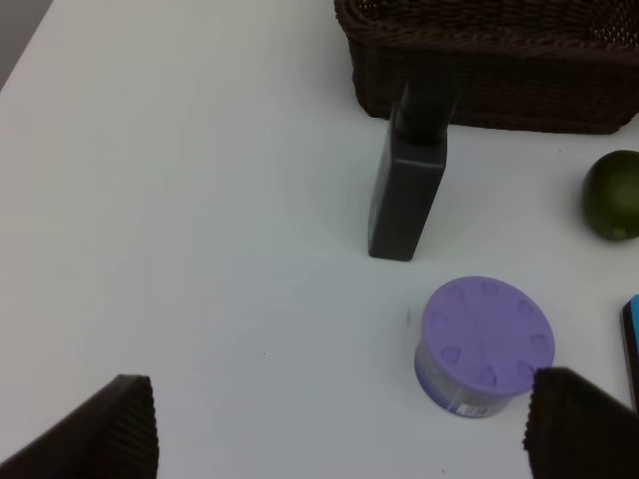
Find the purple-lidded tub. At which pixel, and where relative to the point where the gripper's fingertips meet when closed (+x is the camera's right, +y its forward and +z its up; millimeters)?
[486,344], offset (89, 223, -28)

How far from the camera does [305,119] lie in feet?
1.728

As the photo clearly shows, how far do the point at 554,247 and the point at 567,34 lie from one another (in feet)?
0.897

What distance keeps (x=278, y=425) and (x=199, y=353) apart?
6.9cm

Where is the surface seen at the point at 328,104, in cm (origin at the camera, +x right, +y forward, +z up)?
(0.3, 54.1, 12.3)

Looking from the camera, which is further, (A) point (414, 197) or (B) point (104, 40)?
(B) point (104, 40)

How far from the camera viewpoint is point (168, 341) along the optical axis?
390mm

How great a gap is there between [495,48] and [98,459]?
16.35 inches

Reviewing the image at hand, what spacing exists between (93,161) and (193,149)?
77 millimetres

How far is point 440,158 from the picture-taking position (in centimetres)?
35.6

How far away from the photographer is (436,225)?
467mm

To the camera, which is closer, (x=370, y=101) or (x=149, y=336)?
(x=149, y=336)

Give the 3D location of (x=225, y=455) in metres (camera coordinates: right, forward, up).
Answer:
(-0.057, 0.350, -0.122)

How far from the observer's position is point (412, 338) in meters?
0.406

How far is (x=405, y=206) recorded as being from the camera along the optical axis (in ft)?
1.268

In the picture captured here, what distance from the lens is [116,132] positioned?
499mm

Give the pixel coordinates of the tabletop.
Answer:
(201, 200)

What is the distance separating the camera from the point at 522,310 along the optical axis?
361mm
